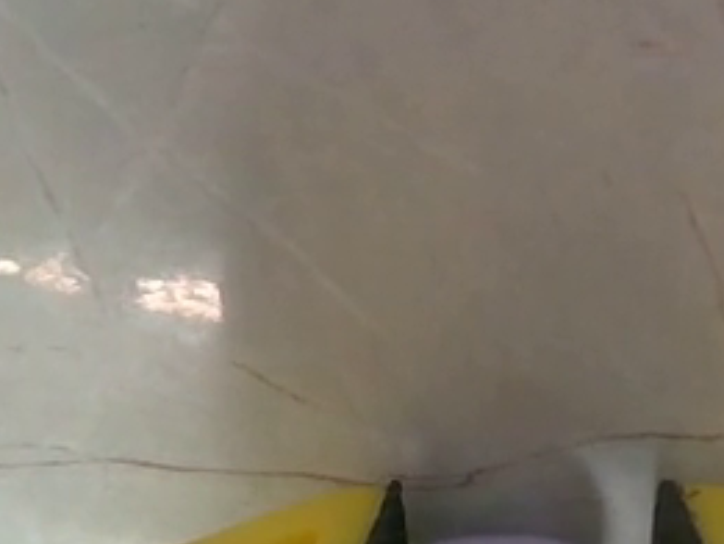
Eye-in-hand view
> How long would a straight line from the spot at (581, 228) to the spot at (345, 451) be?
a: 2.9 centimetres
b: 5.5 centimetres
a: 2.9 centimetres
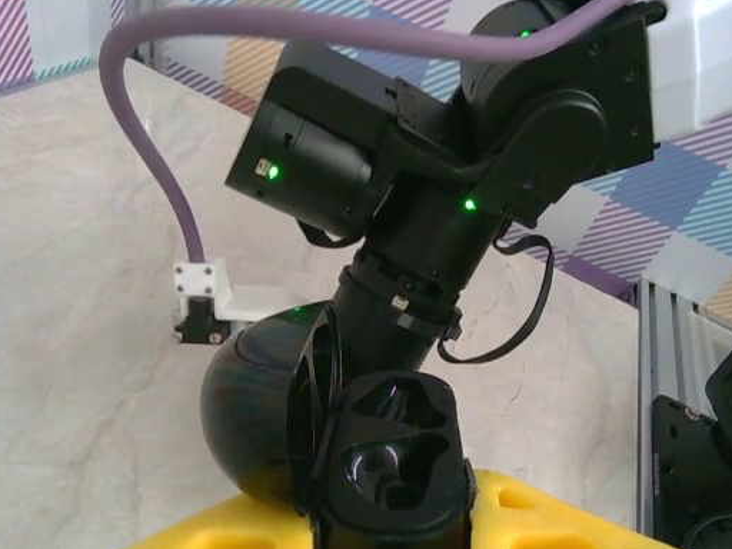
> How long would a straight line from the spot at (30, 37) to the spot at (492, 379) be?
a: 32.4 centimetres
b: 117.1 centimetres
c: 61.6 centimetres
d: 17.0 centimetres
c: 61.6 centimetres
